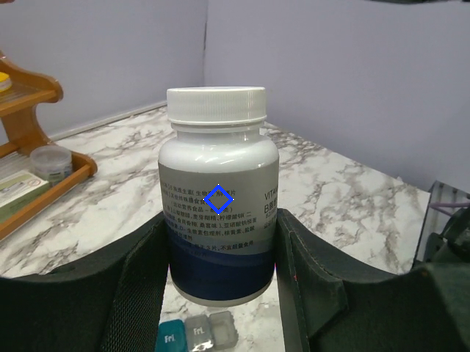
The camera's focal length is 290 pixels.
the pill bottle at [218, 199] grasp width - 46 millimetres.
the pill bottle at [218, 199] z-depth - 102 millimetres.
